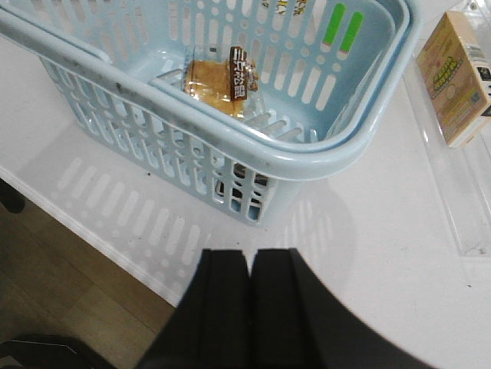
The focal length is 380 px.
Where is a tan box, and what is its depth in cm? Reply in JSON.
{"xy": [456, 77], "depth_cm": 45.9}
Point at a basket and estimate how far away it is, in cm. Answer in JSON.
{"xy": [253, 150], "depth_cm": 22.6}
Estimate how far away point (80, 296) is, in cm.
105.1
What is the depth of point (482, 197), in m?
0.447
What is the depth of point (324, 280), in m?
0.377
